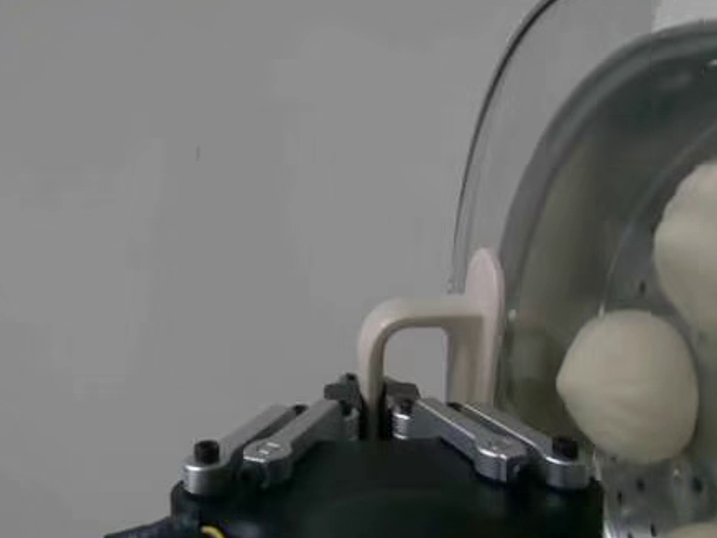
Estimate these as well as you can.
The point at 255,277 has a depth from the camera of 53.3 centimetres.
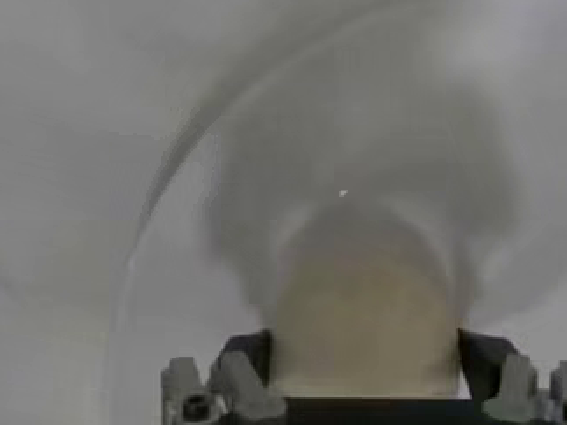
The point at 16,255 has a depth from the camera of 25.6 centimetres.
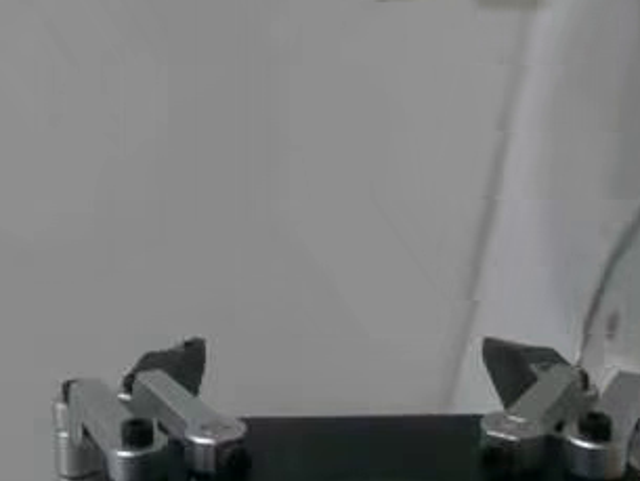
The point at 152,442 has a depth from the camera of 16.1 centimetres.
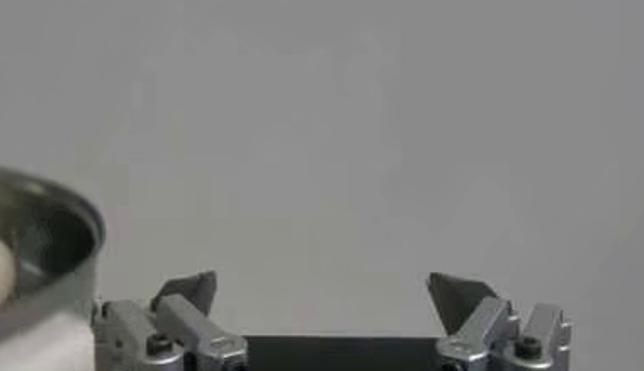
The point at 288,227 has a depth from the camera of 57.3 centimetres.
